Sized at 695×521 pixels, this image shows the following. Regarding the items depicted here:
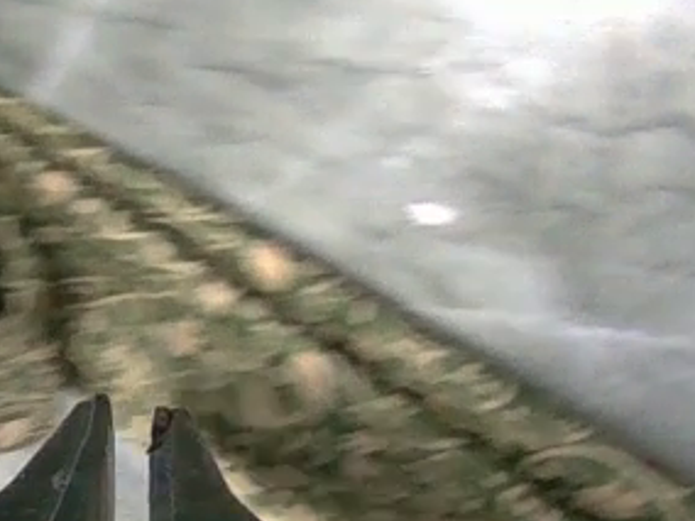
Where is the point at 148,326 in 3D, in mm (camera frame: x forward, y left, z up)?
(151, 29, -10)

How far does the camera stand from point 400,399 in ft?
0.435

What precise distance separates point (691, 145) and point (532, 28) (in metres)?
0.018

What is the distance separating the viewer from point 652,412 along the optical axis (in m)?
0.120

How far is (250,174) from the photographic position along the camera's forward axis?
137 millimetres

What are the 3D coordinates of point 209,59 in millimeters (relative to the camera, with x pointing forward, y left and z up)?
(132, 18, 25)

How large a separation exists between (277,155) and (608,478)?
53 mm

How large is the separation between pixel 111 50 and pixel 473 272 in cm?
5.7

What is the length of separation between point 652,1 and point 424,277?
4.2 cm

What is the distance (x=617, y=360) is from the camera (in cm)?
11.9

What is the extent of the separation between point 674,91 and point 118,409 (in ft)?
0.314

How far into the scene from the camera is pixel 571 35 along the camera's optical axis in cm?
10.5

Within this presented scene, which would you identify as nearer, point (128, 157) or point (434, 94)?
point (434, 94)

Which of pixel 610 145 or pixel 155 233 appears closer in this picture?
pixel 610 145

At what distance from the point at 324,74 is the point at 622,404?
4.9cm

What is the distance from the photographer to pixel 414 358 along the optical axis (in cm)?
13.1

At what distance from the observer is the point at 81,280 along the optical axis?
0.507 feet

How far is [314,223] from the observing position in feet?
0.441

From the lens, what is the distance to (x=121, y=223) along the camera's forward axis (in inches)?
5.84

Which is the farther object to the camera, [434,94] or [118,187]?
[118,187]

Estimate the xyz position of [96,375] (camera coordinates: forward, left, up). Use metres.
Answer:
(0.162, 0.039, -0.018)
